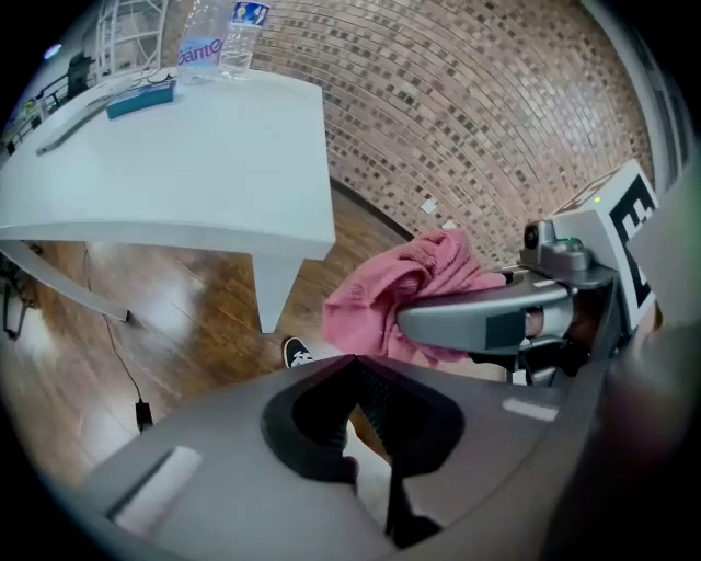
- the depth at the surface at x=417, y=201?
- 46.9 inches
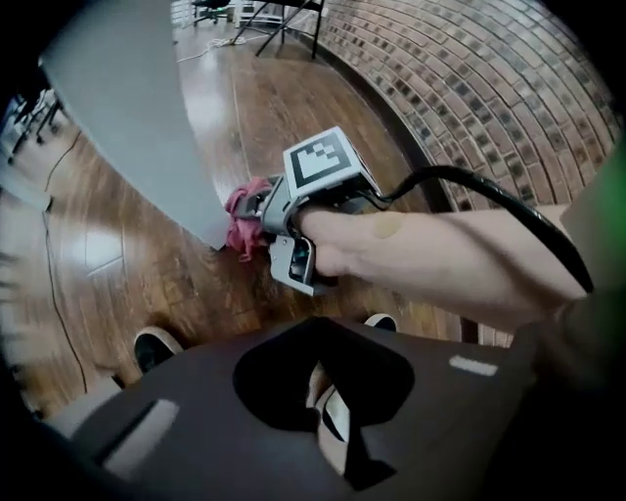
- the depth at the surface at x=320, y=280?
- 6.1 inches
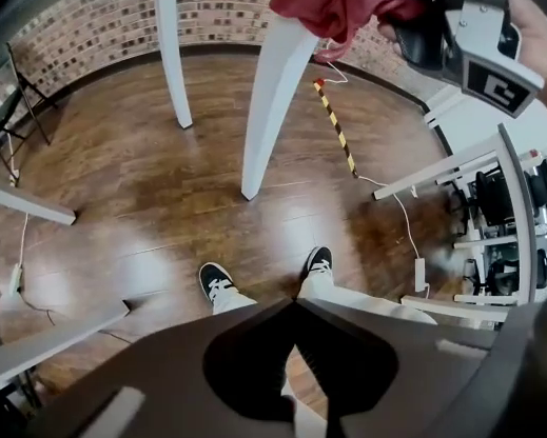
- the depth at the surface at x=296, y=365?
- 21.9 inches
